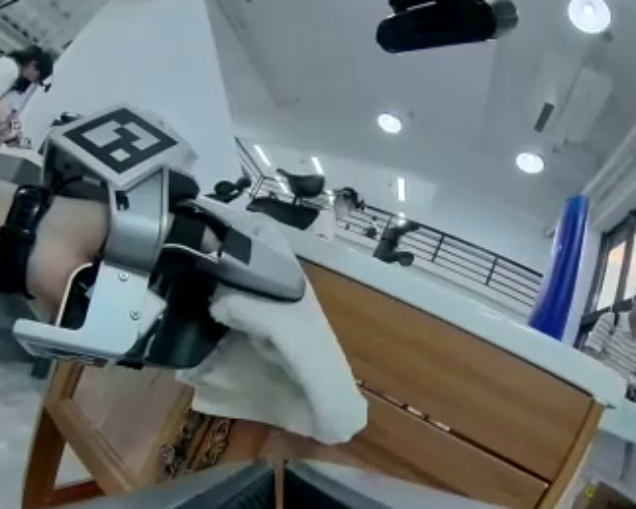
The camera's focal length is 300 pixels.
Query: Depth of pixel column 303, row 283 from the viewer in mm? No need to be exact. Return JSON.
Result: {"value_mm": 225}
Query: What's the distance from my viewpoint to pixel column 481, row 244 in mm? No need to be exact. Return JSON.
Result: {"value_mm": 4949}
Query: What's the z-distance of pixel column 536, row 213 from the camera in mm? No need to be exact. Return JSON.
Result: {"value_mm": 4689}
Query: Estimate the real-world distance between pixel column 460, row 325 and pixel column 83, row 171. Measure in mm. No need to be exact. Return JSON.
Result: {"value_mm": 273}
Query: Need the camera-distance difference: pixel column 468, row 482 minus pixel column 83, row 171. Measure in mm. No need to be exact. Return JSON.
Result: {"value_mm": 30}
Query: Guess how far pixel column 460, row 325 is from the lens. Measure in mm. No need to be exact. Return JSON.
Result: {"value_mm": 214}
Query: How far into the scene is pixel column 281, row 309, counting from the camera in mm? No need to be exact. Return JSON.
Result: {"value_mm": 207}
